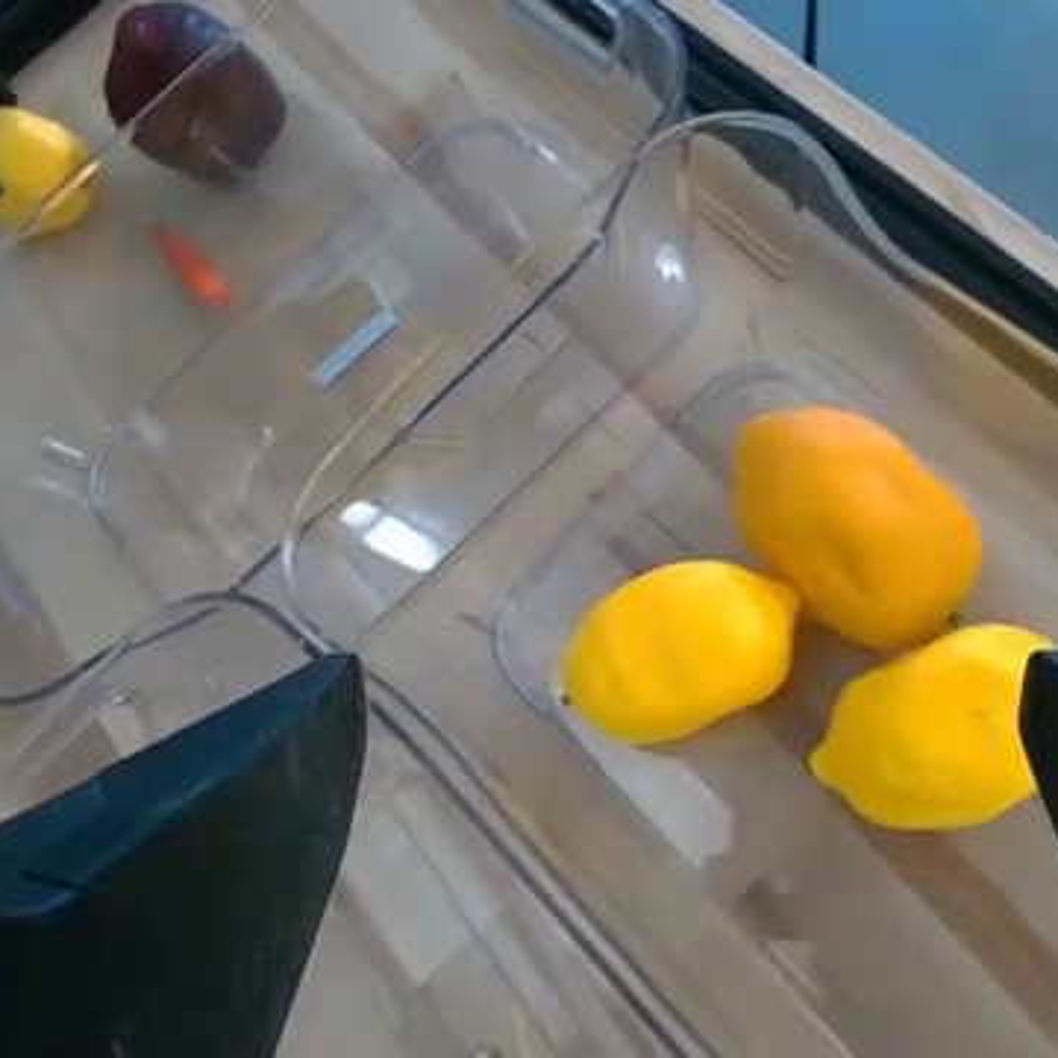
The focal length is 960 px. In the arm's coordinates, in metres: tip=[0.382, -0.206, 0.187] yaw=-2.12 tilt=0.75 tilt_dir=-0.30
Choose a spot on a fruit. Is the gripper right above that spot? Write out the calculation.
Fruit: pixel (856, 524)
Spot straight below the gripper: (808, 820)
Gap right in the picture ≈ 0.020 m
Gap up in the picture ≈ 0.072 m
Picture right, in the arm's axes = (cos(yaw), sin(yaw)) = (cos(-2.12), sin(-2.12)) = (-0.522, -0.853)
Picture up, in the arm's axes = (-sin(yaw), cos(yaw)) = (0.853, -0.522)
Move = gap right * picture right + gap up * picture up = 0.020 * (-0.522, -0.853) + 0.072 * (0.853, -0.522) = (0.051, -0.055) m
Target = tip + move = (0.382, -0.206) + (0.051, -0.055) = (0.433, -0.261) m
Length of the move = sqrt(0.051^2 + (-0.055)^2) = 0.075 m
Lined up (within 0.02 m)? 0.075 >= 0.02, so no
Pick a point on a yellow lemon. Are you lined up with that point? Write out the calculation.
Yellow lemon: pixel (680, 648)
Spot straight below the gripper: (808, 820)
Gap right in the picture ≈ -0.029 m
Gap up in the picture ≈ 0.041 m
Picture right, in the arm's axes = (cos(yaw), sin(yaw)) = (cos(-2.12), sin(-2.12)) = (-0.522, -0.853)
Picture up, in the arm's axes = (-sin(yaw), cos(yaw)) = (0.853, -0.522)
Move = gap right * picture right + gap up * picture up = -0.029 * (-0.522, -0.853) + 0.041 * (0.853, -0.522) = (0.050, 0.003) m
Target = tip + move = (0.382, -0.206) + (0.050, 0.003) = (0.432, -0.203) m
Length of the move = sqrt(0.050^2 + 0.003^2) = 0.050 m
Lined up (within 0.02 m)? 0.050 >= 0.02, so no
